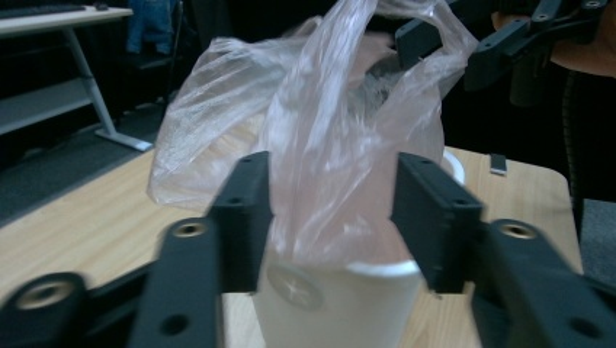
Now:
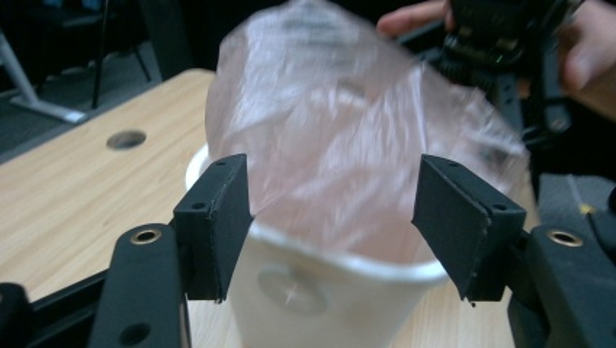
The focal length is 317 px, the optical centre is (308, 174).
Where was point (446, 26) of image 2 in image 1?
hidden
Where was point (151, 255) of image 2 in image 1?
on the gripper
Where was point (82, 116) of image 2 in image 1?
[149, 145]
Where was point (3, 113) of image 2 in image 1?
[89, 143]
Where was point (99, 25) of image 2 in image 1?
[168, 66]
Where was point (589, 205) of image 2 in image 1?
out of view
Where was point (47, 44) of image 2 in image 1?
[126, 84]
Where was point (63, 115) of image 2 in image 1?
[134, 144]
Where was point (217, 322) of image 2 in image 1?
[244, 326]
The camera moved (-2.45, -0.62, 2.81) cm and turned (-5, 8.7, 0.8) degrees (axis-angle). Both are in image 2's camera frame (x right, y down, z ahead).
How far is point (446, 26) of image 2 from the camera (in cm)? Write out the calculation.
Match in image 1: hidden, so can't triangulate
Estimated depth ~ 21.8 cm
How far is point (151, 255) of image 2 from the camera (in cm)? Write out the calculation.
Match in image 1: it moves with the camera, so can't triangulate
Estimated depth ~ 6.2 cm
